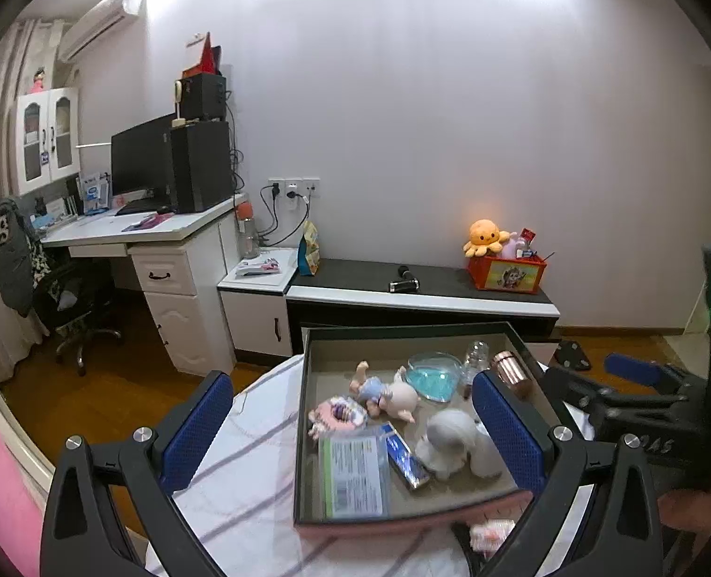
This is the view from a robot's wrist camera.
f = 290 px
In the real scene, the spot at (468, 69) and the spot at (466, 223) are separated by 73.5 cm, point to point.
In this image, the depth of the spot at (447, 158) is roughly 113.2 cm.
The photo places the spot at (466, 223) at a depth of 126.7 cm.
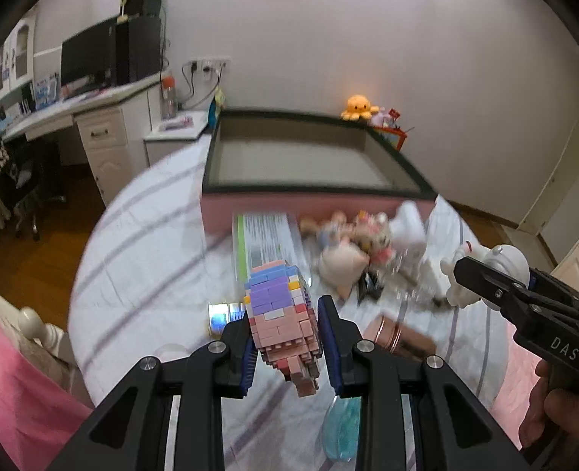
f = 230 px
In the real scene, the spot at (446, 115) and the spot at (484, 175) are separated by 78.8 cm, point to point.
In this image, the depth of the spot at (311, 92) is roughly 117.8 cm.
The photo places the spot at (484, 175) at a depth of 151.7 cm.
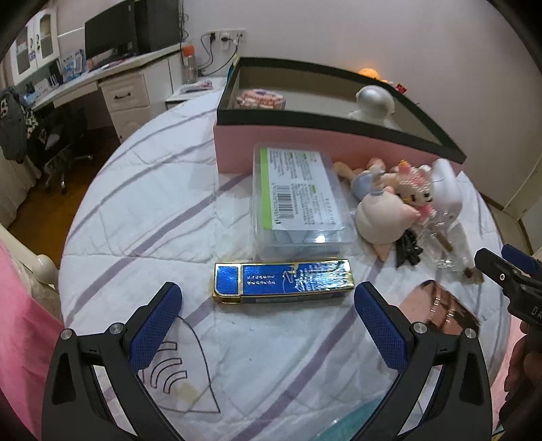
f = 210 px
In the real scene, the spot at (238, 160) and the spot at (112, 209) are separated by 11.5 cm, point to point.
In this image, the depth of the spot at (351, 168) is roughly 17.3 cm.
The photo places the spot at (149, 136) at a depth of 20.2 cm.
